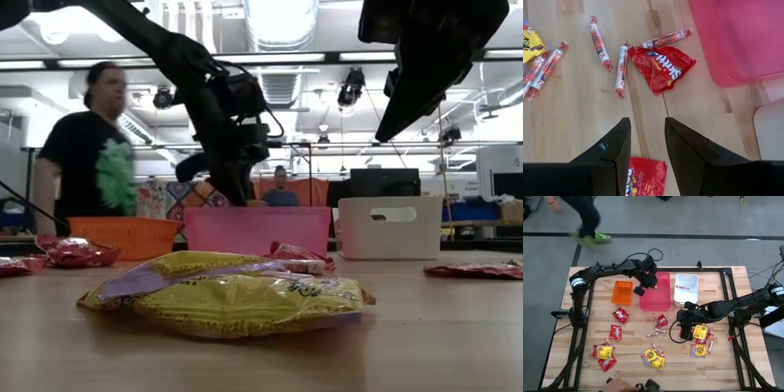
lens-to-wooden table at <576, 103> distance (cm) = 23.0
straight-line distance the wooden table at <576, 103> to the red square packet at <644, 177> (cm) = 12.9
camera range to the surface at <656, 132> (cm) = 23.2
